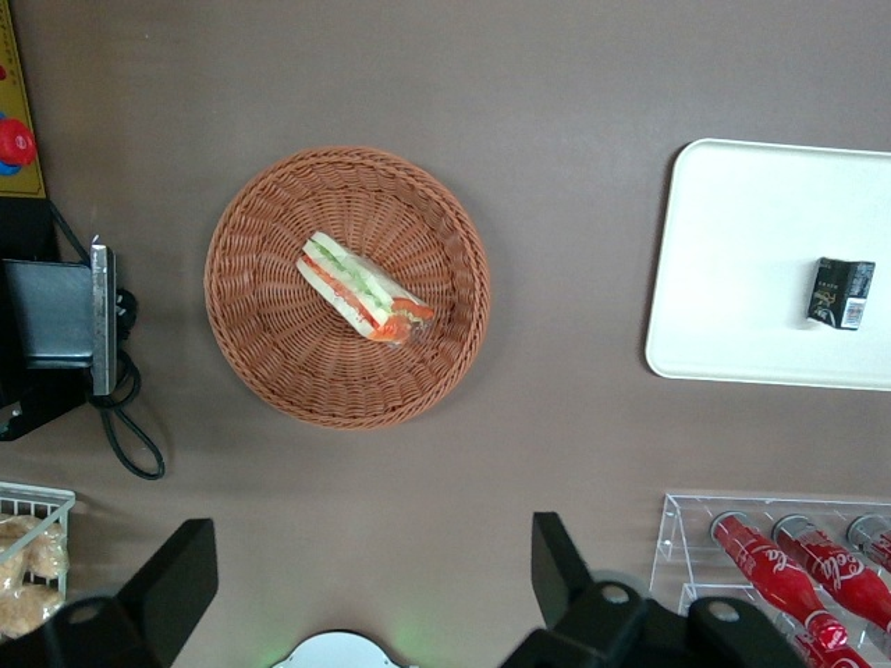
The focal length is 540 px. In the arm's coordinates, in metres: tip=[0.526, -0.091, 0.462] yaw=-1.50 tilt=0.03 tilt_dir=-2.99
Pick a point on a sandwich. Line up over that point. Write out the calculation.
Sandwich: at (372, 302)
Where the gripper would land: (435, 310)
Gap right in the image ≈ -0.056 m
Gap up in the image ≈ 0.022 m
Image right, in the arm's axes = (cos(yaw), sin(yaw)) = (cos(-1.50), sin(-1.50)) = (0.071, -0.997)
Image up, in the arm's axes = (-sin(yaw), cos(yaw)) = (0.997, 0.071)
Move = gap right · image right + gap up · image up = -0.056 · (0.071, -0.997) + 0.022 · (0.997, 0.071) = (0.018, 0.057) m
Goal = tip + move = (0.526, -0.091) + (0.018, 0.057) = (0.544, -0.034) m
Distance to move = √(0.018² + 0.057²) = 0.060 m
Already lined up (within 0.02 m)? 0.060 ≥ 0.02, so no
